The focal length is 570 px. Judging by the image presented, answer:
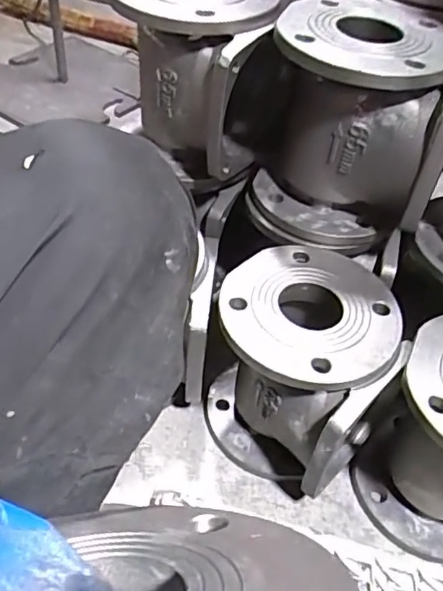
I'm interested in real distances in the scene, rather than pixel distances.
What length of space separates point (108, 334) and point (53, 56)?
1085mm

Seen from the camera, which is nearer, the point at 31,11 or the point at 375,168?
the point at 375,168

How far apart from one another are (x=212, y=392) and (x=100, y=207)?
485mm

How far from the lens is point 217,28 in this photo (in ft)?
1.758

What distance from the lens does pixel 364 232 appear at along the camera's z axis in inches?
24.12

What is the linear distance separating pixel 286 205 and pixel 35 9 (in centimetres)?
97.7

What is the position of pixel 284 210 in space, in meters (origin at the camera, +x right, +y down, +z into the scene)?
(0.070, -0.094, 0.636)

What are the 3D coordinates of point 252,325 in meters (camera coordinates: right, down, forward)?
(0.030, 0.028, 0.546)

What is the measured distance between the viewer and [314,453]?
1.735ft

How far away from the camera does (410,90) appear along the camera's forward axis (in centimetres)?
49.7

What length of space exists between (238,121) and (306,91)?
12.5cm

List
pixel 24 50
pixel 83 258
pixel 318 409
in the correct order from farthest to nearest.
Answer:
1. pixel 24 50
2. pixel 318 409
3. pixel 83 258

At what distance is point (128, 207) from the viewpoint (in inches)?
9.98

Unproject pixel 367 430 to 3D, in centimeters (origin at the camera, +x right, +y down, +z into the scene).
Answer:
(16.3, 15.0, 64.1)

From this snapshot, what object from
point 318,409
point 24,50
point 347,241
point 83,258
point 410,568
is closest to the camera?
point 83,258

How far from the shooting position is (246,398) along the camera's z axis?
0.634 meters

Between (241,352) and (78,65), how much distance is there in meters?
0.962

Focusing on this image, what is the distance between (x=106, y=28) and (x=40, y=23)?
156mm

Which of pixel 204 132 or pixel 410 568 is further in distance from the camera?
pixel 204 132

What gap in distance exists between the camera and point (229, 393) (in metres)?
0.702

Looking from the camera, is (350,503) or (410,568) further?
(350,503)

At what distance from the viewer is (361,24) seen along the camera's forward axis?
1.741 feet

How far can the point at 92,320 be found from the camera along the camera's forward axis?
0.256 metres
